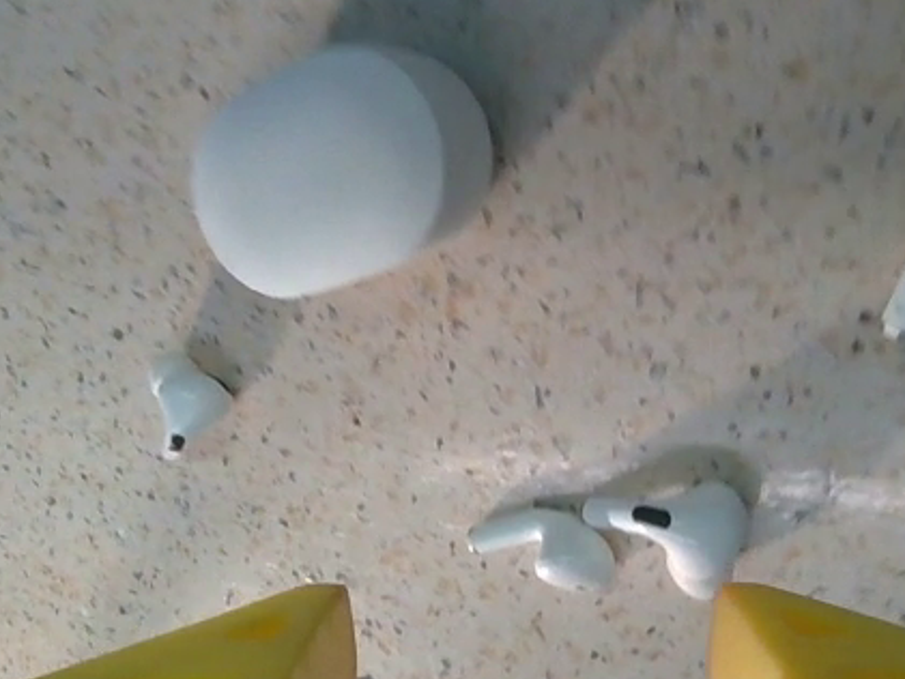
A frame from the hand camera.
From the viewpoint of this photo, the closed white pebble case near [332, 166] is 0.15m away.
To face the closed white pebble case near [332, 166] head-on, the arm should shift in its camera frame up.
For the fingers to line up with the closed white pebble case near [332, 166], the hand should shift 0.03m to the left.
